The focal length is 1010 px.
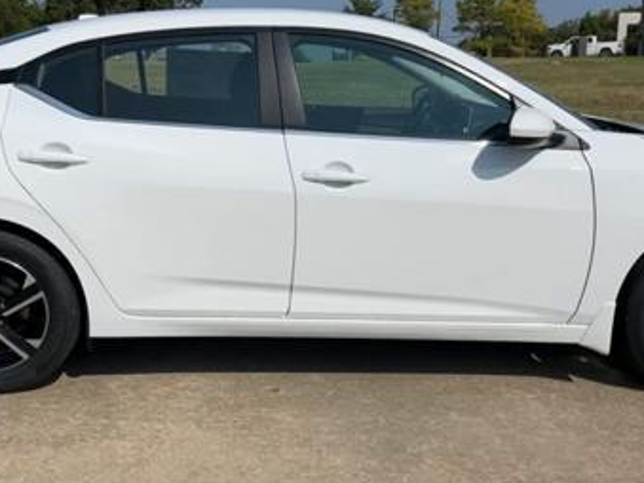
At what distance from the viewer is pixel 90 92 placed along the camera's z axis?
164 inches

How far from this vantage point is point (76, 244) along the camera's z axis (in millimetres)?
4066

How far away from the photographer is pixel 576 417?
4111 mm

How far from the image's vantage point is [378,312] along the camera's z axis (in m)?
4.21

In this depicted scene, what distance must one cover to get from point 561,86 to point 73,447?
90.2ft

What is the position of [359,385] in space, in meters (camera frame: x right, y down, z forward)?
(0.17, 0.63, 4.43)

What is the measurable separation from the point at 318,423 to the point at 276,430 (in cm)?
18

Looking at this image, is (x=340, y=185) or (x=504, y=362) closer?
(x=340, y=185)

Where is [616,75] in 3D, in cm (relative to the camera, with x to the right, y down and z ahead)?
(1057, -597, 3648)

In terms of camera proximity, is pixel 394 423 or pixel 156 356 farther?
pixel 156 356

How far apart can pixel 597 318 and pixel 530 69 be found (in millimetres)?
41572

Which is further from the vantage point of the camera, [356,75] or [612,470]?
[356,75]

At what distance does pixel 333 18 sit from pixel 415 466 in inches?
75.4

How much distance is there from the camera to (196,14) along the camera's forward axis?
14.2 ft

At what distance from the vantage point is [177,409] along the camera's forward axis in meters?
4.09

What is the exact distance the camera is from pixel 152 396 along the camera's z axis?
166 inches

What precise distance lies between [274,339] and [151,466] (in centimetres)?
161

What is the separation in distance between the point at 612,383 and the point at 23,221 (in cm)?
264

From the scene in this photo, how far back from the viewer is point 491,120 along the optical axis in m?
4.20

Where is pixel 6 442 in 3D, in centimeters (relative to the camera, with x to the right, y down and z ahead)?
(-117, 74, 372)

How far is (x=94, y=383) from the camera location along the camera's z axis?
14.4 feet
